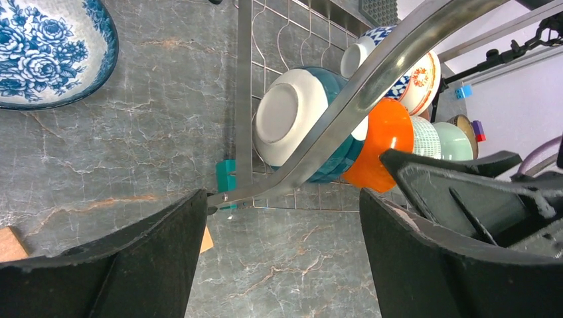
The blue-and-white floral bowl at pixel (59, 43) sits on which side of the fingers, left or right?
Left.
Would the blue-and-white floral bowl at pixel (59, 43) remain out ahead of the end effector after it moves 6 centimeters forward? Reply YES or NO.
YES.
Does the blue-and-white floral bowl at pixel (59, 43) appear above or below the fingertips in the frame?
Above.
